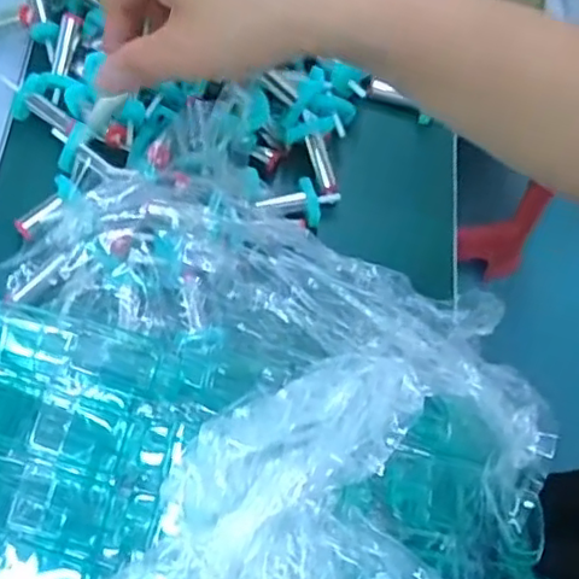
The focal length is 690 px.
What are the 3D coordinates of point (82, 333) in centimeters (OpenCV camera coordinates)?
(-11.4, 2.5, 36.5)

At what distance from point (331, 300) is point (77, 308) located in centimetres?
14.2

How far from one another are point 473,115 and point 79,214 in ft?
0.69

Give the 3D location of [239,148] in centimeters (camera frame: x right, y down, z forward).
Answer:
(-3.3, -8.3, 44.0)

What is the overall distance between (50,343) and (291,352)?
13.3 centimetres

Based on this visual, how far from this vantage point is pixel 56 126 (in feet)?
1.48

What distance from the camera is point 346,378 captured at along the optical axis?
351 millimetres

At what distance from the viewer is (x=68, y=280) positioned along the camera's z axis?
368 mm

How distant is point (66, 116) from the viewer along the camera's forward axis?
448 millimetres

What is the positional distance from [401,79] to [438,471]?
190 mm

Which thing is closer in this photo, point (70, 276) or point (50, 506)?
point (50, 506)

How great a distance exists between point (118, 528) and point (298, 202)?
0.23 m

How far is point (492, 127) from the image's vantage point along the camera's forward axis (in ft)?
1.17

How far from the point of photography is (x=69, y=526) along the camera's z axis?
32.4 centimetres

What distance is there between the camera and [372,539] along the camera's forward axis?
319 mm

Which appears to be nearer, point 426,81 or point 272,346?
point 426,81

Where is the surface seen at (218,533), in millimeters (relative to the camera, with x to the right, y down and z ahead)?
(-32, 110, 293)

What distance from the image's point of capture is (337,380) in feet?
1.15

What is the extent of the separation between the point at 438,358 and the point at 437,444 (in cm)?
4.8

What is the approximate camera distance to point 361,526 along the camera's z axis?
1.056 feet
